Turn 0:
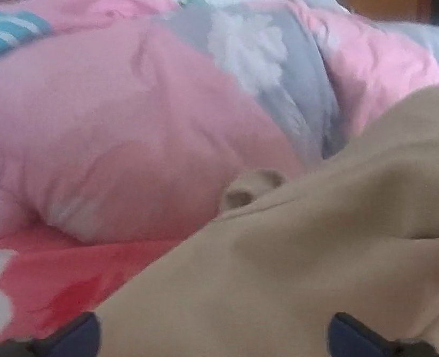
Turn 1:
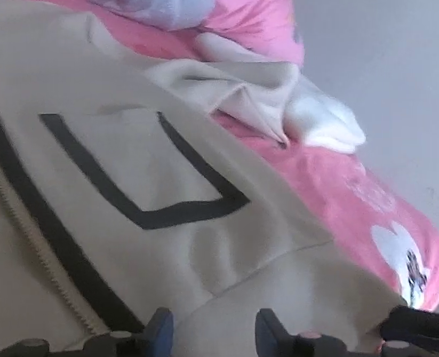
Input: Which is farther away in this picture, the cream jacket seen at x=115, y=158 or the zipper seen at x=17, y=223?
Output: The cream jacket is the more distant one.
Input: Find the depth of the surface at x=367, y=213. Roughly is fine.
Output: Roughly 53cm from the viewpoint.
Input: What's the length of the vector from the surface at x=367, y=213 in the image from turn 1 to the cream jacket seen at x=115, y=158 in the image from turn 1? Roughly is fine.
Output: Roughly 38cm.
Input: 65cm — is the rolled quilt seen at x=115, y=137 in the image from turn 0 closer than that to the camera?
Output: Yep.
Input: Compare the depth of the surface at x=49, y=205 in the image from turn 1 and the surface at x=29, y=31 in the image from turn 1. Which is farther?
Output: My answer is the surface at x=29, y=31 in the image from turn 1.
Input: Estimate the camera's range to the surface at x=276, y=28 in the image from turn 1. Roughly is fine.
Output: That's 83cm.
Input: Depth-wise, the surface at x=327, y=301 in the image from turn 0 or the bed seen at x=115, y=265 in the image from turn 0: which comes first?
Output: Going with the surface at x=327, y=301 in the image from turn 0.
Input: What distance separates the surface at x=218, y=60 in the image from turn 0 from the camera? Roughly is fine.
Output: 44cm from the camera.
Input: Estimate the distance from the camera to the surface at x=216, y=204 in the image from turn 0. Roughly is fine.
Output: Depth: 40cm.
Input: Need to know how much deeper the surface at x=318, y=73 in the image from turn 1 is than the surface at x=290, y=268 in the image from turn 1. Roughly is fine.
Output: Roughly 129cm.
